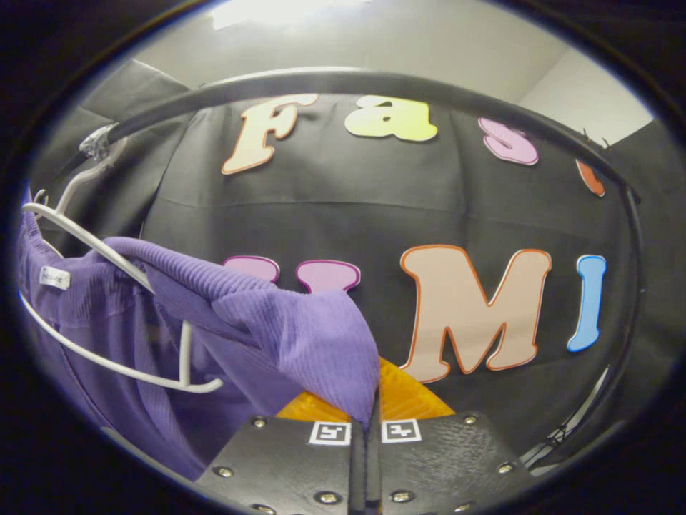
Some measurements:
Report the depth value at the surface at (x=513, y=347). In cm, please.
The camera is 33.9 cm from the surface at (x=513, y=347).

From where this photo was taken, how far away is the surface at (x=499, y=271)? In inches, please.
Roughly 14.4 in from the viewpoint.

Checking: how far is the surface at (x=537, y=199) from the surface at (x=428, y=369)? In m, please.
About 0.510 m.

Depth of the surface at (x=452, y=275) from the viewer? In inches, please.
Around 14.5 in.

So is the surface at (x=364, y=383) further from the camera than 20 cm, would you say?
No

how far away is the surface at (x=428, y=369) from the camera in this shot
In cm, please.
The depth is 36.2 cm.

